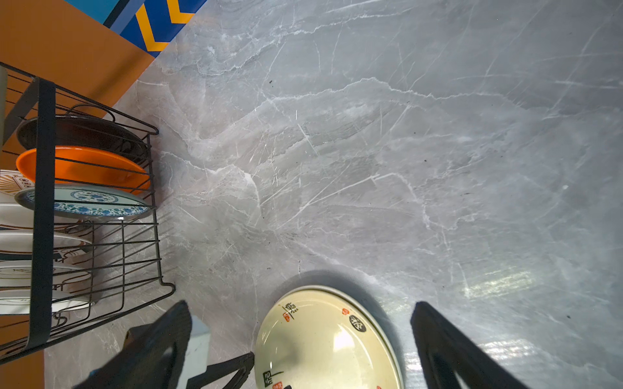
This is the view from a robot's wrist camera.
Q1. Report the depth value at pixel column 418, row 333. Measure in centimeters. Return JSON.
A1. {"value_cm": 9.3}

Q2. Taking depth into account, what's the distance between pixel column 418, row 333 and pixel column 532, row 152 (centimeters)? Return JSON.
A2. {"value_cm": 18.6}

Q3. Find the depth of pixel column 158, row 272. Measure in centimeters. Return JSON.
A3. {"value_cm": 35.9}

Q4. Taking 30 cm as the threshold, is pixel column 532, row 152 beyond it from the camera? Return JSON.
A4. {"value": false}

